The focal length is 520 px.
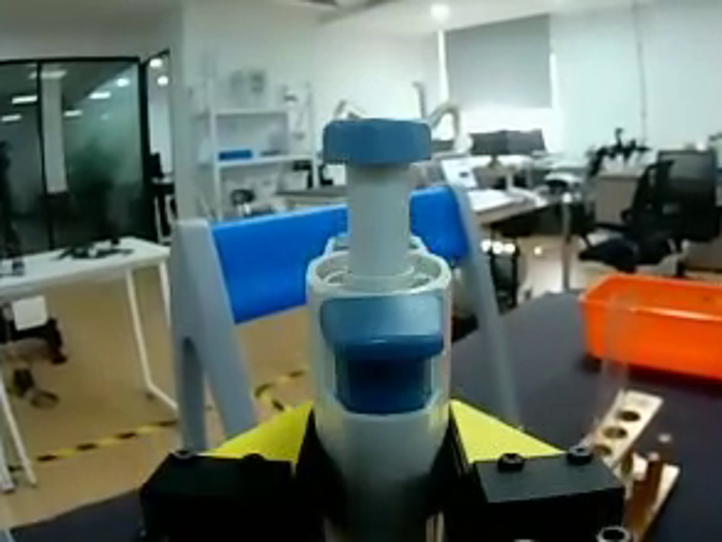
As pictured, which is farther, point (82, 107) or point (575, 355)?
point (82, 107)

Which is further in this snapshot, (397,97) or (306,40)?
(397,97)

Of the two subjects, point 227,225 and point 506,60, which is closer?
point 227,225

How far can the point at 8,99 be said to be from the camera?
4464 mm

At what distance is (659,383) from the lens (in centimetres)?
59.1

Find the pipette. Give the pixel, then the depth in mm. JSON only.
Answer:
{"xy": [375, 457], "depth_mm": 87}

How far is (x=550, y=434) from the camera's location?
0.53 m

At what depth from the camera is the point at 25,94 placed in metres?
4.58

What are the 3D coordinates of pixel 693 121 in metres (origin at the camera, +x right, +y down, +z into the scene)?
(3.284, -1.393, 4.263)

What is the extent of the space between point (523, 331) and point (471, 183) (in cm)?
194.8

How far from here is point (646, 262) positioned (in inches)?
91.35

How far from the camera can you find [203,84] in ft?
15.26

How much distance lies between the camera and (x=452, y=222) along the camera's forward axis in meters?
0.49

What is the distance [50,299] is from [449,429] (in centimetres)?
454.7

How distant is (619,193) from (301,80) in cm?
339.8

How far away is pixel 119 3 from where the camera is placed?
161.51 inches

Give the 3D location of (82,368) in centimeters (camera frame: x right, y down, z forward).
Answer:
(-152.0, 56.7, 255.9)

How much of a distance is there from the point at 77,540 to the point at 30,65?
5.87m
